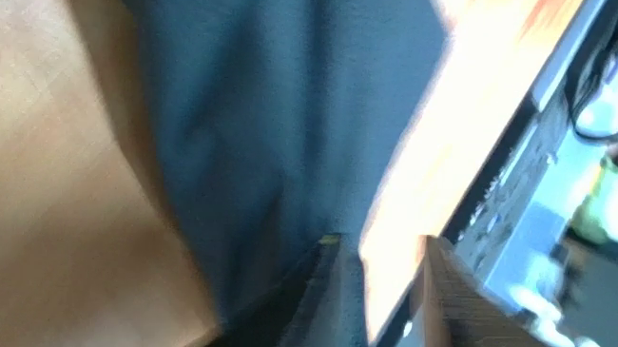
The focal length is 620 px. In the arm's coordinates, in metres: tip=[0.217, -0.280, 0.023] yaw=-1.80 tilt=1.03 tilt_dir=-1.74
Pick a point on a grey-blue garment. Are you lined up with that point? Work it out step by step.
Grey-blue garment: pixel (294, 36)
Going straight down, the gripper lands at: (333, 226)
Error right in the picture ≈ -0.003 m
Error up in the picture ≈ 0.057 m
Picture right, in the arm's axes = (cos(yaw), sin(yaw)) = (cos(-1.80), sin(-1.80)) = (-0.227, -0.974)
Picture up, in the arm's axes = (-sin(yaw), cos(yaw)) = (0.974, -0.227)
Move = error right · picture right + error up · picture up = -0.003 · (-0.227, -0.974) + 0.057 · (0.974, -0.227) = (0.056, -0.010) m
New position = tip + move = (0.217, -0.280) + (0.056, -0.010) = (0.273, -0.290) m
Distance to move = √(0.056² + (-0.010)²) = 0.057 m
Lined up (within 0.02 m)? 0.057 ≥ 0.02, so no
